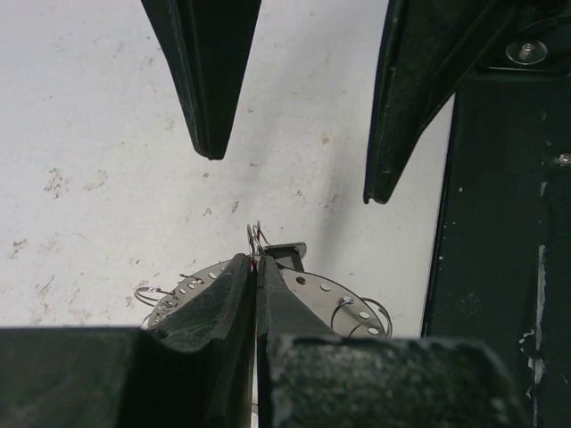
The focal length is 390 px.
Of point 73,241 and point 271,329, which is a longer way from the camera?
point 73,241
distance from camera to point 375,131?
roughly 0.118 m
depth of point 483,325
roughly 0.250 m
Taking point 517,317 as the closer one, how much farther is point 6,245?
roughly 0.097 m
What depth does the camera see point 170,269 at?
roughly 0.306 m
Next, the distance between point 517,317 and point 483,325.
roughly 0.021 m
